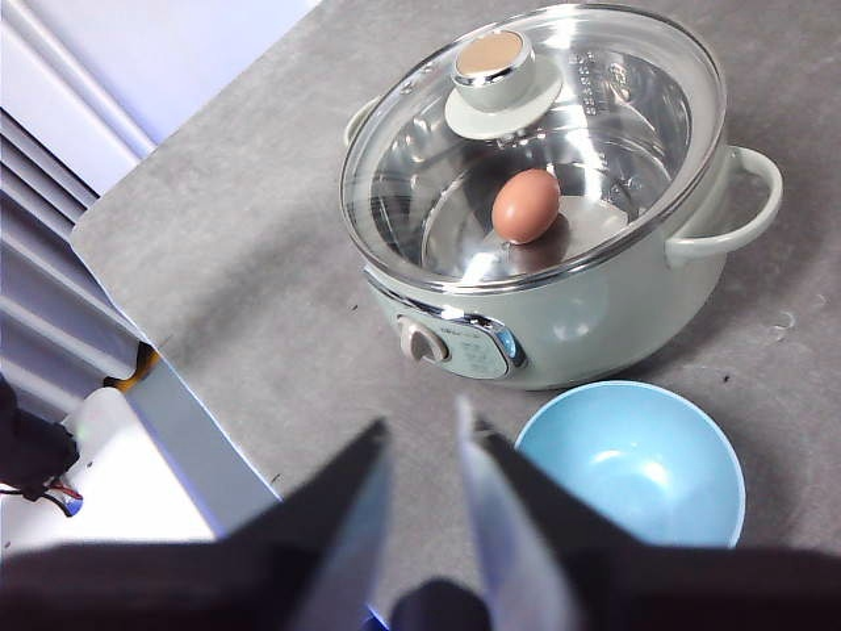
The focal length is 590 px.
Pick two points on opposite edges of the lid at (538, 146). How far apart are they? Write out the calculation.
True span ≈ 24.0 cm
Opposite edges: (344, 211), (722, 85)
Span in the image = √((722 - 344)² + (211 - 85)²) = 398 px
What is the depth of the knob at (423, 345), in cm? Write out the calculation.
True span ≈ 3.4 cm
Opposite edges: (399, 333), (447, 357)
Span in the image = √((447 - 399)² + (357 - 333)²) = 54 px
Depth = focal length · true span / span in the image = 590 · 3.4 / 54 = 37.1 cm
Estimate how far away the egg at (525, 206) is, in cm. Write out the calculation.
True span ≈ 4.9 cm
Opposite edges: (525, 171), (525, 242)
Span in the image = 242 - 171 = 71 px
Depth = focal length · true span / span in the image = 590 · 4.9 / 71 = 40.7 cm
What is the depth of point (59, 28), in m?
1.164
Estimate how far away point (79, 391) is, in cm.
154.8
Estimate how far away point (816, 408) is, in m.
0.353
